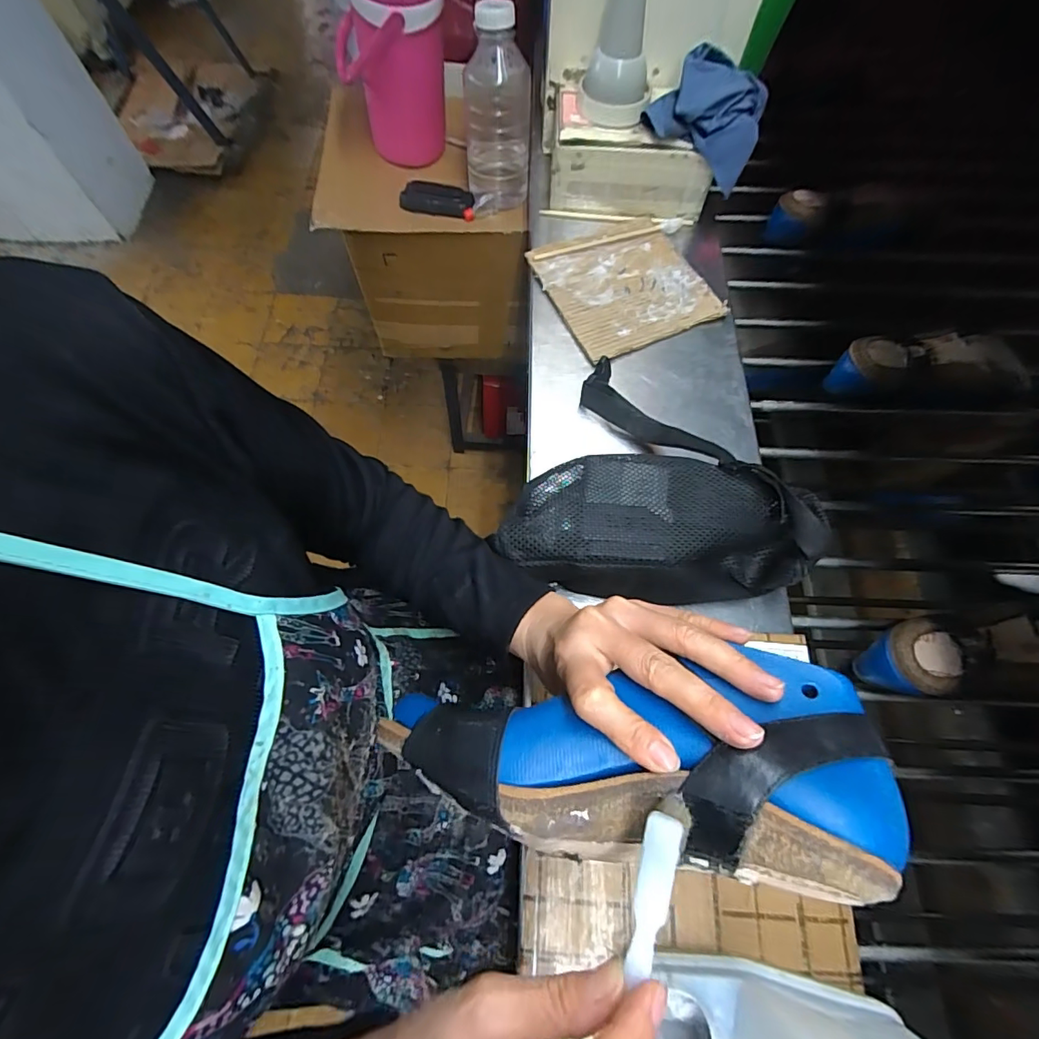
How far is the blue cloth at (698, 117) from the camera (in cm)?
56.1
